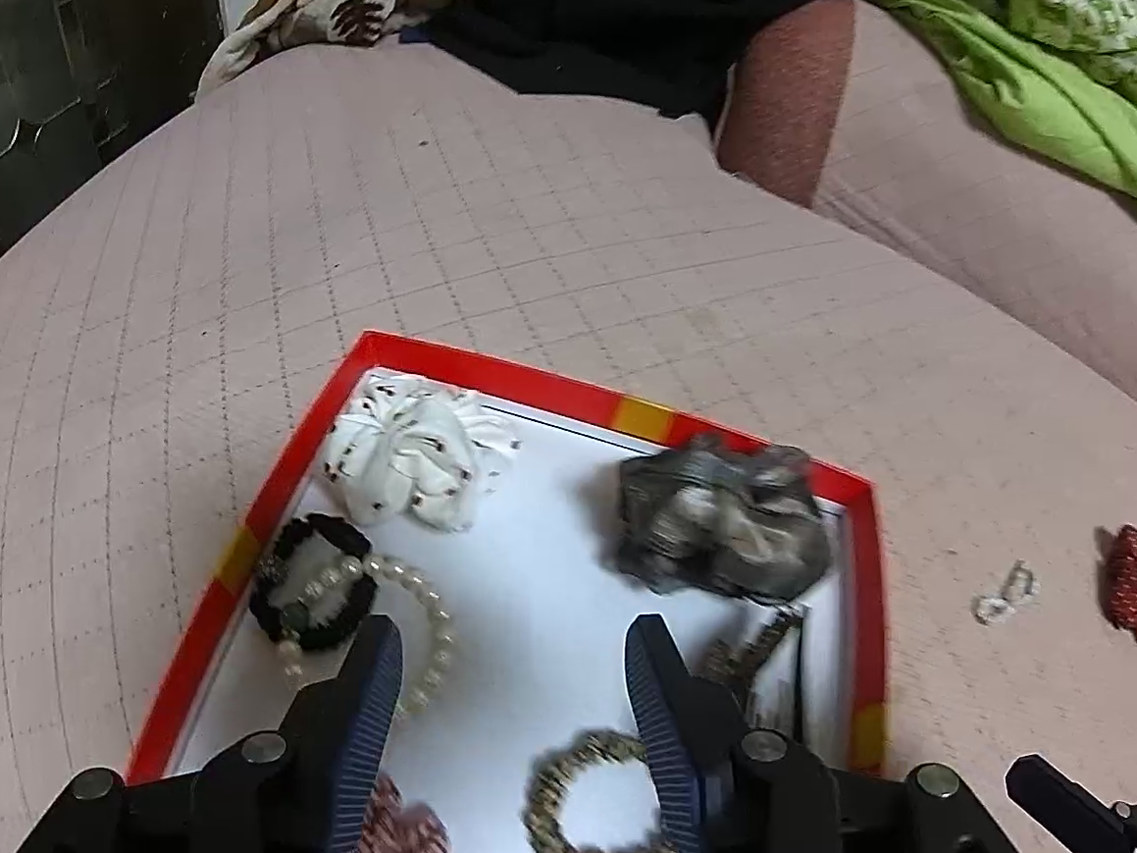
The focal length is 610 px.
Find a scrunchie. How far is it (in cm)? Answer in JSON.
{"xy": [413, 445], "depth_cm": 21.2}
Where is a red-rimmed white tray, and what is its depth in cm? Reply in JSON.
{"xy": [539, 609], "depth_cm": 23.8}
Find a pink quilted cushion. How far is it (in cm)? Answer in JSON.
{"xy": [850, 122], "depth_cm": 42.5}
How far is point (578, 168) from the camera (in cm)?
43.9
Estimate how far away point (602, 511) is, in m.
0.27
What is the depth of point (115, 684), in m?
0.20
